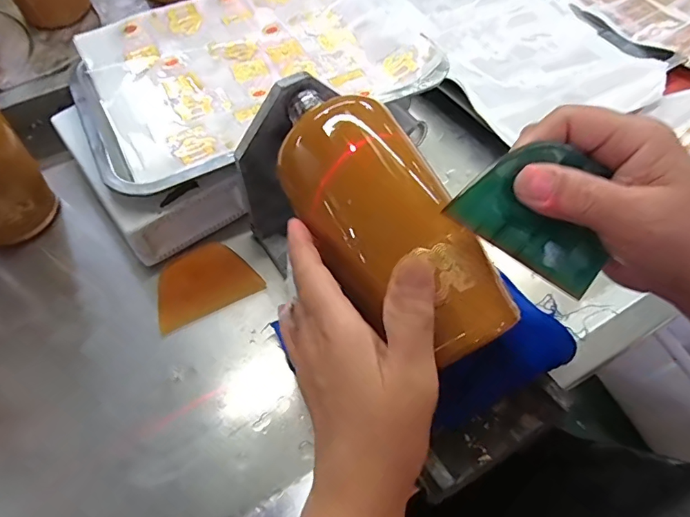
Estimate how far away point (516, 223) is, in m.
0.23
